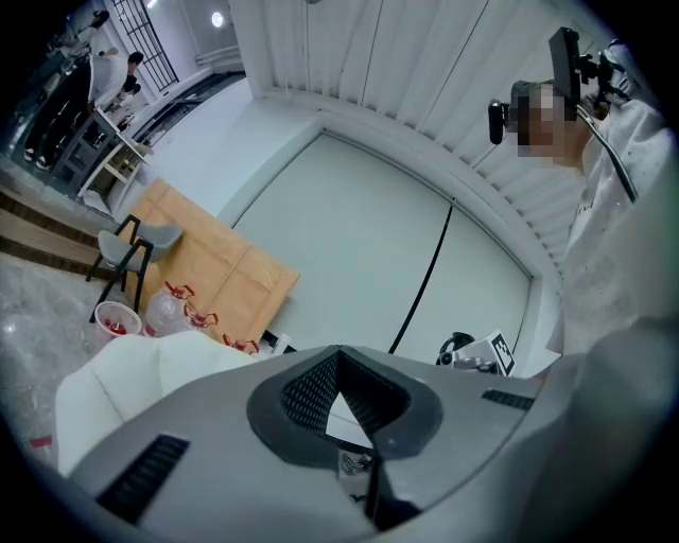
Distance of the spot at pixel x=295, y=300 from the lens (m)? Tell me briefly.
Depth: 1.21 meters.

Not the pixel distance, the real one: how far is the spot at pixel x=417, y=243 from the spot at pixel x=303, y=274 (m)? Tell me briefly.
Looks like 1.04 meters.

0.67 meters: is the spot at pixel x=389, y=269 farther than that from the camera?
yes

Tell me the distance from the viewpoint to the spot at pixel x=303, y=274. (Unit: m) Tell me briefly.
I'd estimate 1.25 meters.

